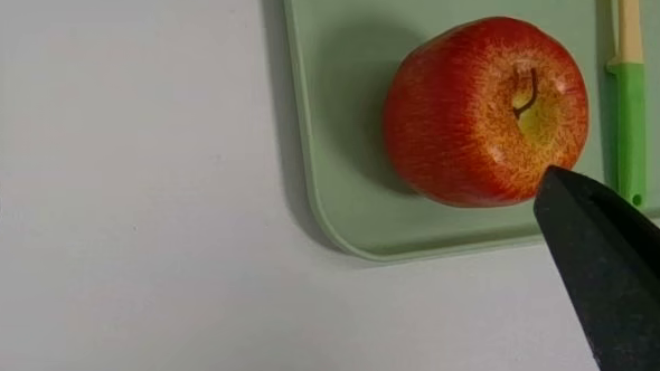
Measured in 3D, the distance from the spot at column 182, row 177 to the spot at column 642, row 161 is 23.9 cm.
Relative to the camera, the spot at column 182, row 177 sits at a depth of 30.5 cm.
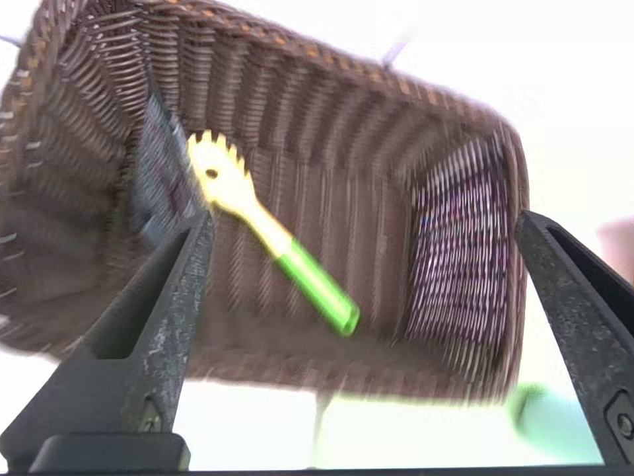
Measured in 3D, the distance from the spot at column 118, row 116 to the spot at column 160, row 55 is 5.2 cm.
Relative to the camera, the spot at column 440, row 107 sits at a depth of 28.7 cm.
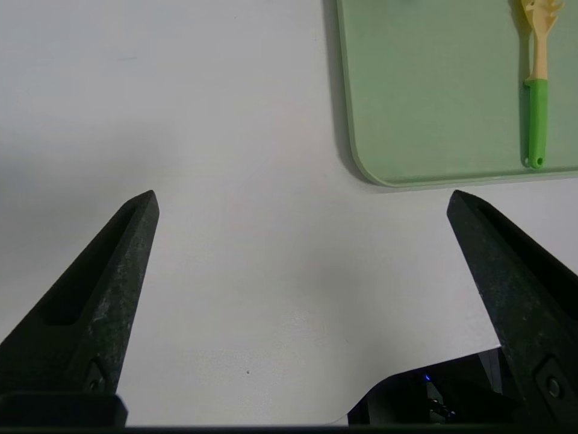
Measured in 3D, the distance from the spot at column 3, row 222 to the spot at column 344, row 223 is 22.2 cm.
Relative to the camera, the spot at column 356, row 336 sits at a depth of 29.6 cm.
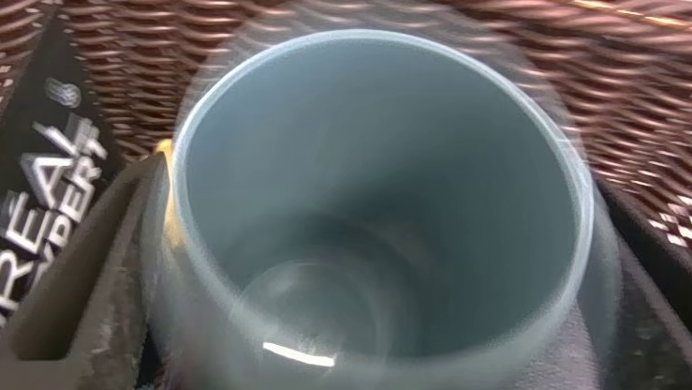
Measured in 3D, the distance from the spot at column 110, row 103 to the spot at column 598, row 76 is 16.2 cm.
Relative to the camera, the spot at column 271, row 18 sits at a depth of 17.4 cm.
